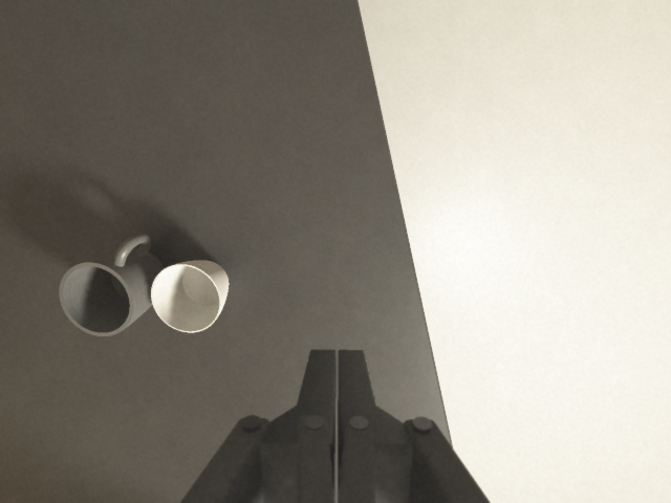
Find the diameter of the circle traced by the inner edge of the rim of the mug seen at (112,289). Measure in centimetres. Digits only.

6.5

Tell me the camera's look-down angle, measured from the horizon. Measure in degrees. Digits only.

74

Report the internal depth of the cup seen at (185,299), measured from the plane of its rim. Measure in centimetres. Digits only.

4.4

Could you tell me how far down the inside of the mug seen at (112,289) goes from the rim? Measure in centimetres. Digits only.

6.4

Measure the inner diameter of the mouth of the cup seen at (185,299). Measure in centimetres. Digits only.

6.6

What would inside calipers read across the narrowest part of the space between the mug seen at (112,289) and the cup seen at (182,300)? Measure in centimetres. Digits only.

0.6

